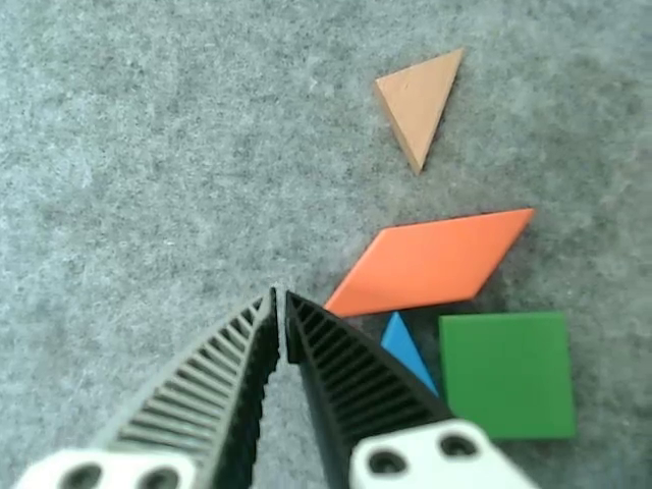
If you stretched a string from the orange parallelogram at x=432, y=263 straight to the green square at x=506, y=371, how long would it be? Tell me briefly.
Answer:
Close to 3.8cm.
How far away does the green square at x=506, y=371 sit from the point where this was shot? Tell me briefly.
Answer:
Close to 13.4cm.
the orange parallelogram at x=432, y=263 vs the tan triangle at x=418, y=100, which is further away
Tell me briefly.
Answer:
The tan triangle is deeper.
